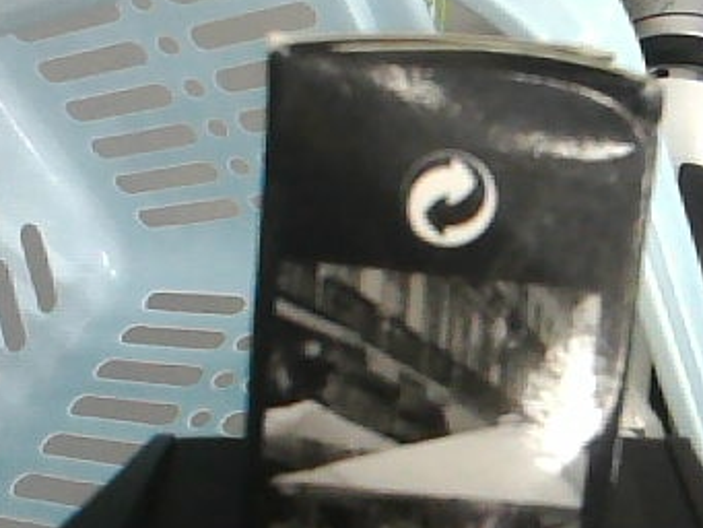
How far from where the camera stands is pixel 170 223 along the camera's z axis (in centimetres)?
38.5

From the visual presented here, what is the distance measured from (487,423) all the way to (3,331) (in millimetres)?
307

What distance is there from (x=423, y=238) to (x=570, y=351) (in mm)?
16

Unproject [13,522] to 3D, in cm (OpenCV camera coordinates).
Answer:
(-11.0, 8.4, 34.5)

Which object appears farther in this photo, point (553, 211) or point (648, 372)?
point (648, 372)

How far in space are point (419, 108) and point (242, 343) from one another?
292 mm

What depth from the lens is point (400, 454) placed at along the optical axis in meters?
0.09

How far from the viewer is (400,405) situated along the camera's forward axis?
8.8 cm

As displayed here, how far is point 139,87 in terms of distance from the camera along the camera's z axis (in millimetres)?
336

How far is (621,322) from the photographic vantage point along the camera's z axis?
0.09 metres

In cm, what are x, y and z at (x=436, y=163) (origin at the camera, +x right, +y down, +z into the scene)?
(0.7, -0.9, 8.7)

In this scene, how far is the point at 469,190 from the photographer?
86mm

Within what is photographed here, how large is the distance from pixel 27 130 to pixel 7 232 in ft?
0.12

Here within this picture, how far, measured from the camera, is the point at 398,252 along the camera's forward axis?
0.09 m

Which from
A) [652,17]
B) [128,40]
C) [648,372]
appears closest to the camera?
[648,372]

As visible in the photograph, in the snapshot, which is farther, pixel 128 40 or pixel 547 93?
pixel 128 40

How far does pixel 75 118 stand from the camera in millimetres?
358

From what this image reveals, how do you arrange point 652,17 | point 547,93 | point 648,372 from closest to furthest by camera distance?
1. point 547,93
2. point 648,372
3. point 652,17

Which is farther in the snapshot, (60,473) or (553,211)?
(60,473)

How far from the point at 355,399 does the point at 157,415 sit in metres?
0.29

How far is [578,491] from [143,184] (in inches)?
11.95

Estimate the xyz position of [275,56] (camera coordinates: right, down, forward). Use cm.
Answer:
(-0.7, -1.8, 8.8)

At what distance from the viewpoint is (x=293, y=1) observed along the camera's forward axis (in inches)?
10.83
